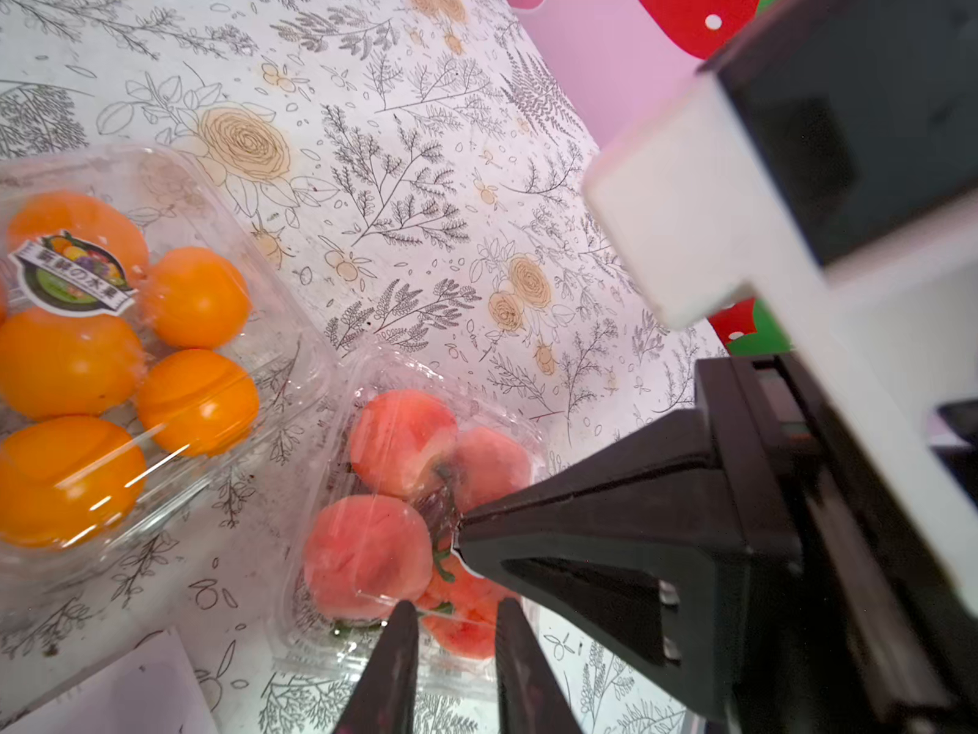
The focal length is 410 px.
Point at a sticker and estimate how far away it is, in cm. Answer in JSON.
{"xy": [71, 276], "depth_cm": 11.3}
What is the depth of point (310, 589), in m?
0.131
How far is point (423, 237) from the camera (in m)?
0.244
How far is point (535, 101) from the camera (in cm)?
39.2
